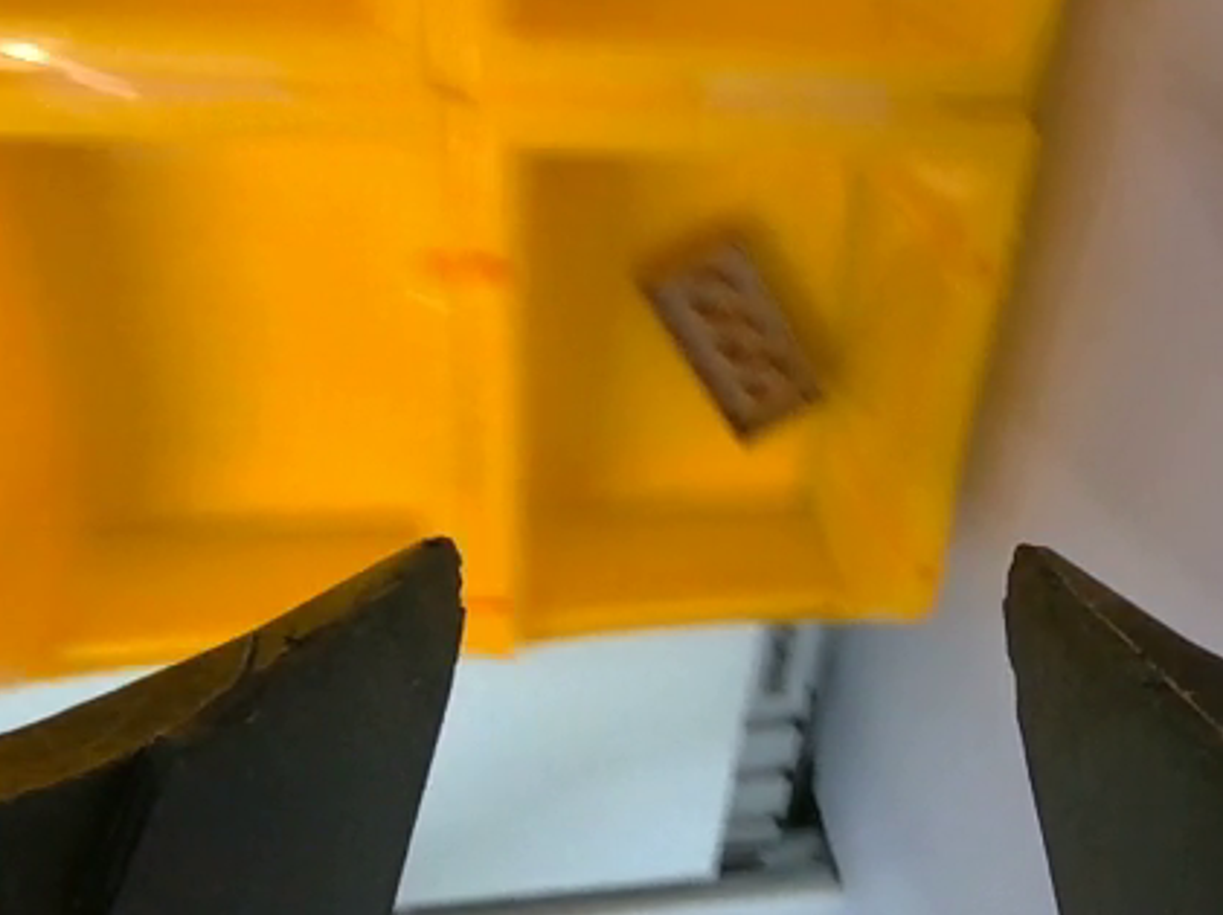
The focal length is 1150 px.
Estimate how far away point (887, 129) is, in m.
0.234
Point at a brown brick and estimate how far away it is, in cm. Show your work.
Location: (736, 332)
Opposite edges: (684, 250), (785, 420)
Span in pixels = √((785 - 684)² + (420 - 250)²) = 198 px
Real span ≈ 6.0 cm
Distance = focal length · real span / span in pixels = 1150 · 6.0 / 198 = 34.8 cm
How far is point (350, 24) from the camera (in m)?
0.204
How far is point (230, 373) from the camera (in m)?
0.307
